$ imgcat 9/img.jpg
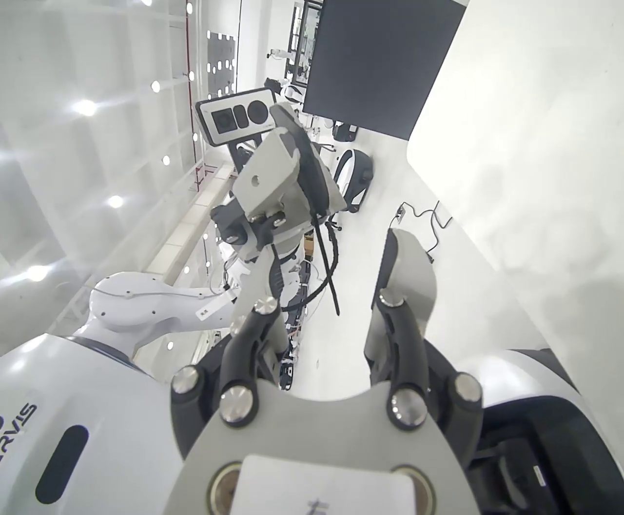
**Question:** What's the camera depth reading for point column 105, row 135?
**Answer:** Looks like 3.08 m.

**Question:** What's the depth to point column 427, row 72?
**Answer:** About 1.28 m from the camera.

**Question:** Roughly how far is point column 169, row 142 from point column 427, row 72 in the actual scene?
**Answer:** Close to 4.85 m.

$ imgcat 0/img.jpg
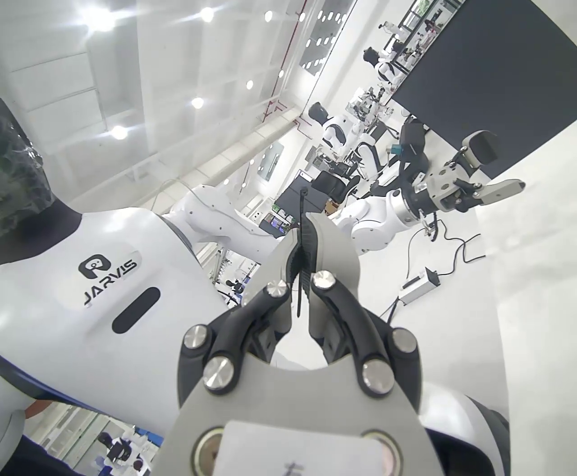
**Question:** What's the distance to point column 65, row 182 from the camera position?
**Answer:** Its depth is about 2.59 m.

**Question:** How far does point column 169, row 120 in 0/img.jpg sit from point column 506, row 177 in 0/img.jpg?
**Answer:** approx 4.26 m

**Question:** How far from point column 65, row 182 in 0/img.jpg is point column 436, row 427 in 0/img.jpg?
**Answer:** Straight line: 4.11 m.

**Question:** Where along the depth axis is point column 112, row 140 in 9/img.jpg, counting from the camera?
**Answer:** Roughly 3.21 m from the viewpoint.

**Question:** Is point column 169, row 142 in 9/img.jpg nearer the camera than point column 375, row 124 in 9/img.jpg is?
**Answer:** no

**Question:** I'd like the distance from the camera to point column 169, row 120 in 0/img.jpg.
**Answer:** I'd estimate 3.47 m.

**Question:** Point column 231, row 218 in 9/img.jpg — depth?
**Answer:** About 0.14 m from the camera.

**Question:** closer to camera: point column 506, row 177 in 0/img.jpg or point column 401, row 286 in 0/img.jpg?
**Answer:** Point column 506, row 177 in 0/img.jpg, I think.

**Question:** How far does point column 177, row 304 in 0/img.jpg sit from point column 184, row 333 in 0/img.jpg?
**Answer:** Looks like 0.04 m.

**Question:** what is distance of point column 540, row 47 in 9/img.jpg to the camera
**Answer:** Point column 540, row 47 in 9/img.jpg sits about 0.23 m away.

